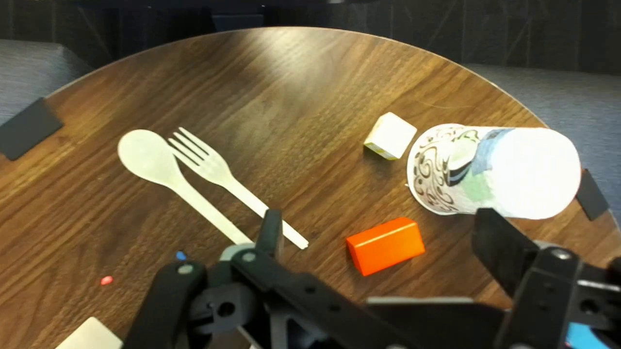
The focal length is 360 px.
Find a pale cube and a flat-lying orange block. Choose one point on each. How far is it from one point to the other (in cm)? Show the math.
Pale cube: at (391, 135), depth: about 30.0 cm
Flat-lying orange block: at (385, 246), depth: about 30.8 cm
Difference in the image plane: about 9.5 cm
Depth difference = 30.8 - 30.0 = 0.8 cm
Straight-line distance = sqrt(difference in the image plane^2 + depth difference^2) = sqrt(9.5^2 + 0.8^2) = 9.5 cm
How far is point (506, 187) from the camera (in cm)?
23.9
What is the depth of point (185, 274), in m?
0.105
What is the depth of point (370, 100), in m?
0.326
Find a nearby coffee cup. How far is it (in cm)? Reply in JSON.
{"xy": [453, 169], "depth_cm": 27.5}
